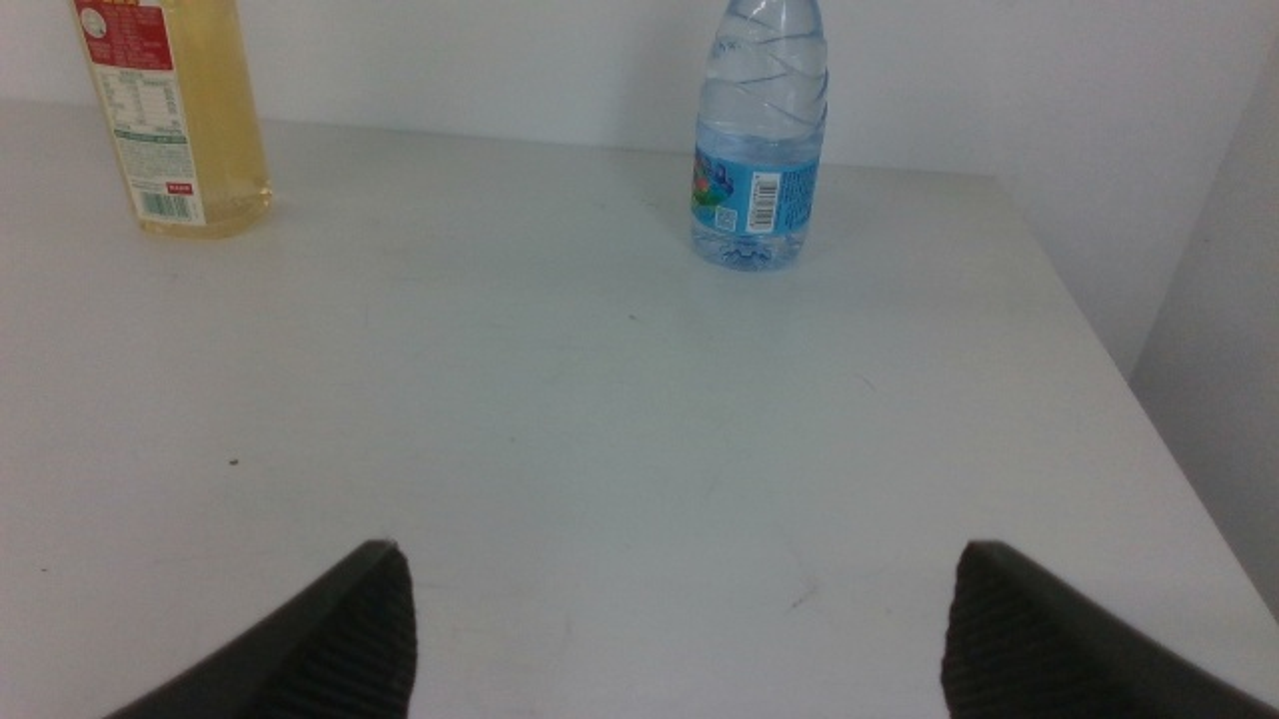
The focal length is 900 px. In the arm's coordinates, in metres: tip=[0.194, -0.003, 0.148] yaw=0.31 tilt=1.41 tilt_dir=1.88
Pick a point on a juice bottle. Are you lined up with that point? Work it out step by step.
Juice bottle: pixel (172, 120)
Where the gripper would land, going straight down: below the picture
Error right in the picture ≈ -0.232 m
Error up in the picture ≈ 0.348 m
Picture right, in the arm's axes = (cos(yaw), sin(yaw)) = (cos(0.31), sin(0.31)) = (0.952, 0.305)
Picture up, in the arm's axes = (-sin(yaw), cos(yaw)) = (-0.305, 0.952)
Move = error right × picture right + error up × picture up = -0.232 × (0.952, 0.305) + 0.348 × (-0.305, 0.952) = (-0.327, 0.261) m
Target = tip + move = (0.194, -0.003) + (-0.327, 0.261) = (-0.133, 0.258) m
Length of the move = √((-0.327)² + 0.261²) = 0.418 m
Lined up (within 0.02 m)? 0.418 ≥ 0.02, so no
